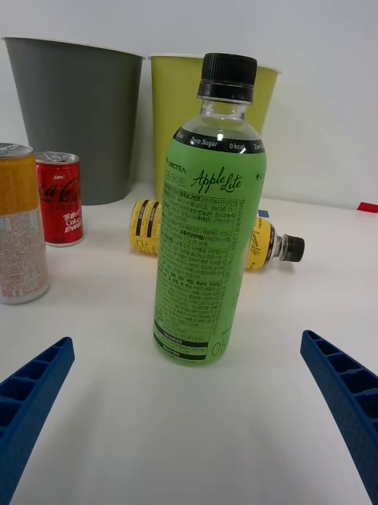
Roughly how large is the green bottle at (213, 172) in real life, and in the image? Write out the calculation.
Physical span ≈ 20.2 cm
Edge pixels: (182, 363), (233, 55)
Span in the image = √((233 − 182)² + (363 − 55)²) = 312 px
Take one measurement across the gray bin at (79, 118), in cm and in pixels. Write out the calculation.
Physical span ≈ 17.1 cm
Edge pixels: (23, 118), (135, 129)
Span in the image = √((135 − 23)² + (129 − 118)²) = 113 px
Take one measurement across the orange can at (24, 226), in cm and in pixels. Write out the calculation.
Physical span ≈ 13.5 cm
Edge pixels: (24, 146), (24, 302)
Span in the image = 302 − 146 = 156 px
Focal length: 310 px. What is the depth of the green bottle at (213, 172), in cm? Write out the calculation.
Distance from the camera = focal length × physical span ÷ span in the image = 310 × 20.2 ÷ 312 = 20.1 cm
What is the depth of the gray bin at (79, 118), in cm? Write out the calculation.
Distance from the camera = focal length × physical span ÷ span in the image = 310 × 17.1 ÷ 113 = 46.9 cm
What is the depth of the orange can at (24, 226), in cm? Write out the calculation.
Distance from the camera = focal length × physical span ÷ span in the image = 310 × 13.5 ÷ 156 = 26.8 cm
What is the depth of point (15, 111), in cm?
58.3
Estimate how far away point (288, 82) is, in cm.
55.9
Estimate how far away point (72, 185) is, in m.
0.357
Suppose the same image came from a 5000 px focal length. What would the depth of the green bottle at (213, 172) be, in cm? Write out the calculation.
Distance from the camera = focal length × physical span ÷ span in the image = 5000 × 20.2 ÷ 312 = 323.7 cm
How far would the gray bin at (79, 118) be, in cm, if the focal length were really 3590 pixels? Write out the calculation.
Distance from the camera = focal length × physical span ÷ span in the image = 3590 × 17.1 ÷ 113 = 543.3 cm
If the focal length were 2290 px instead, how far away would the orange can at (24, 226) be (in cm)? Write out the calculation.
Distance from the camera = focal length × physical span ÷ span in the image = 2290 × 13.5 ÷ 156 = 198.2 cm
